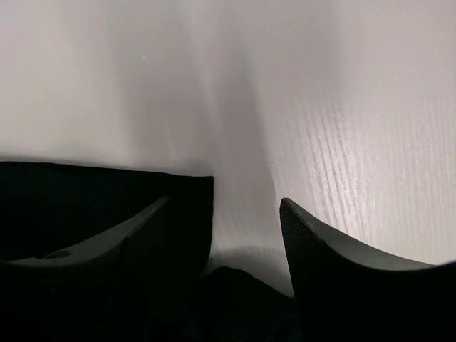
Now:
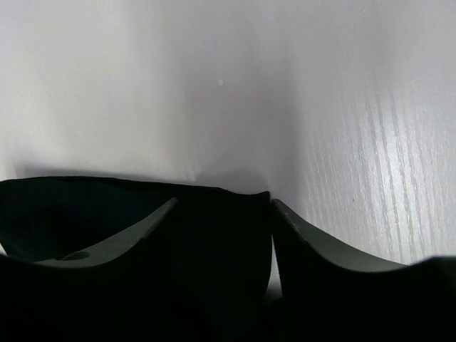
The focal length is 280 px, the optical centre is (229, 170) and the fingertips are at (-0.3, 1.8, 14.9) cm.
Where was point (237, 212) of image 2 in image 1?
[179, 193]
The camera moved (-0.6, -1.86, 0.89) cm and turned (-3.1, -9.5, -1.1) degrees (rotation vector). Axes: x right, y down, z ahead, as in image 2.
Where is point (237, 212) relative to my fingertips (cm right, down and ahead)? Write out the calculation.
Match in image 1: (179, 193)
Lens distortion: small
With the camera's turn undone = (179, 193) rotated by (3.1, 9.5, 1.1) degrees = (226, 177)
Disparity in y = 177 - 212 = -35 px
Pixels from centre = 177 - 170 = 7 px
Depth = (focal length * move down - pixels from centre * move ahead) / disparity = (280 * (-1.86) - 7 * 0.89) / (-35) = (-520.8 - 6.23) / (-35) = -527.03 / (-35) = 15.1 cm
Right of the camera = (x - centre x) * depth / focal length = (237 - 229) * 15.1 / 280 = 0.4 cm
Down from the camera = (y - centre y) * depth / focal length = (212 - 170) * 15.1 / 280 = 2.3 cm
Offset = (right, down, depth) - fingertips = (0.4, 2.3, 15.1) - (-0.3, 1.8, 14.9) = (0.7, 0.5, 0.2) cm
Would closing now pinch that exact spot? yes
